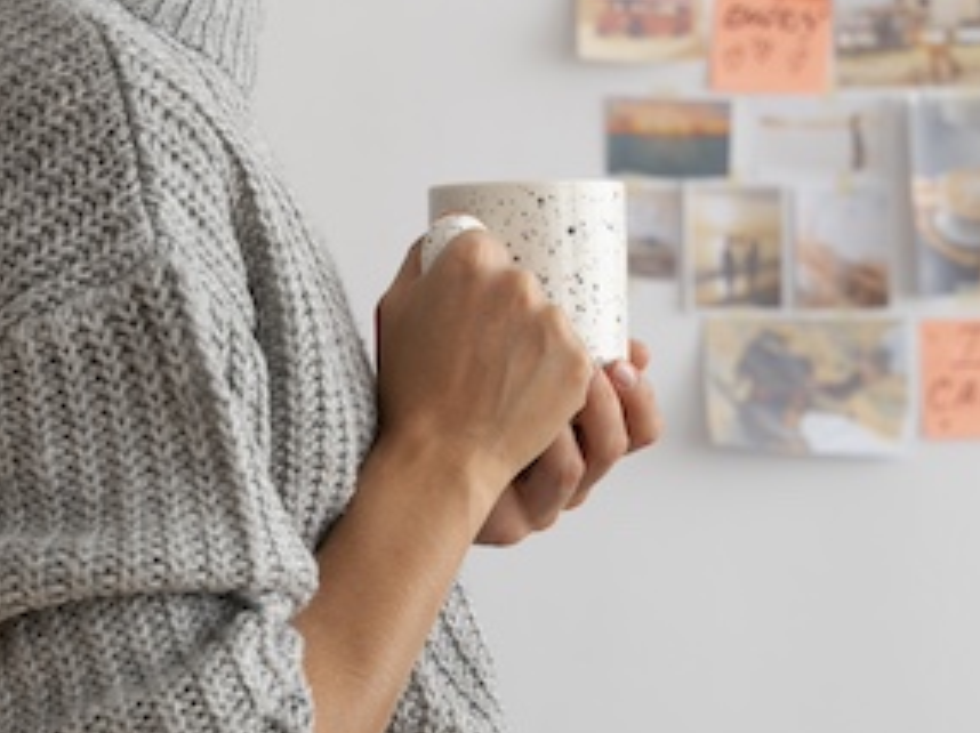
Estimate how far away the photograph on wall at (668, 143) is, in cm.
213.9
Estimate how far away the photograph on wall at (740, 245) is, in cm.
214.1
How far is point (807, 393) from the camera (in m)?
2.13
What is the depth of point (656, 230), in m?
2.14
